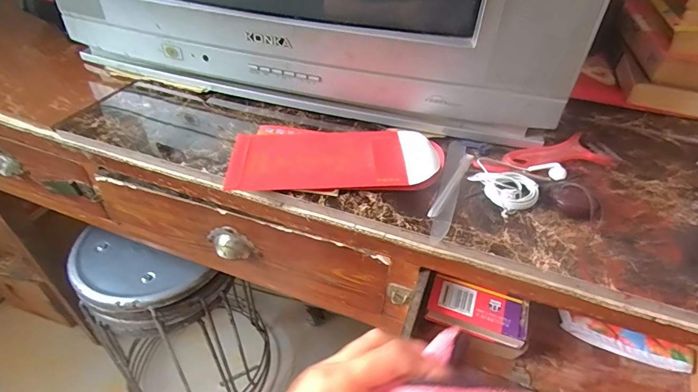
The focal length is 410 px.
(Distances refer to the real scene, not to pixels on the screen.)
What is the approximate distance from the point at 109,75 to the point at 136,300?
13.79 inches

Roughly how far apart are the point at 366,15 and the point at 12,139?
53.9 centimetres

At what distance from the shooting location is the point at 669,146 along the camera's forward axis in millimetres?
454

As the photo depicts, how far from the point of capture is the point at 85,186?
0.576 meters

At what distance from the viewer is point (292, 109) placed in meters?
0.492

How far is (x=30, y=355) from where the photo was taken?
1.125 meters

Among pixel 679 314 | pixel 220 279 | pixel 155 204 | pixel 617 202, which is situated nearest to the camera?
pixel 679 314

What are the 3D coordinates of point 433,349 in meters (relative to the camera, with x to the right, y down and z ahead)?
(0.055, 0.100, 0.264)

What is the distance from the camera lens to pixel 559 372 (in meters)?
0.449

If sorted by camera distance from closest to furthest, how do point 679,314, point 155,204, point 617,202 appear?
point 679,314, point 617,202, point 155,204

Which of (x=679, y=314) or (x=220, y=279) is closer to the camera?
(x=679, y=314)

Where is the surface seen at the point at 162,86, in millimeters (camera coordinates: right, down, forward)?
(-244, -142, 530)

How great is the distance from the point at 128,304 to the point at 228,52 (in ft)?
1.471

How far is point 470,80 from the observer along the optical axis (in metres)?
0.403

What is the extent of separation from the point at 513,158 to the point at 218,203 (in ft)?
1.110

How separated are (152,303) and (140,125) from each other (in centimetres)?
33.8

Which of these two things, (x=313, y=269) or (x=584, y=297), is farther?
(x=313, y=269)

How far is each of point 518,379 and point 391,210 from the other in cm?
25.4

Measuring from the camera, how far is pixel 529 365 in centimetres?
45.4

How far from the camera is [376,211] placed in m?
0.364

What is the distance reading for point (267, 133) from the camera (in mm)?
438

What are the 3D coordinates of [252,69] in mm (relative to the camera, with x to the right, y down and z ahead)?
(-111, -146, 470)
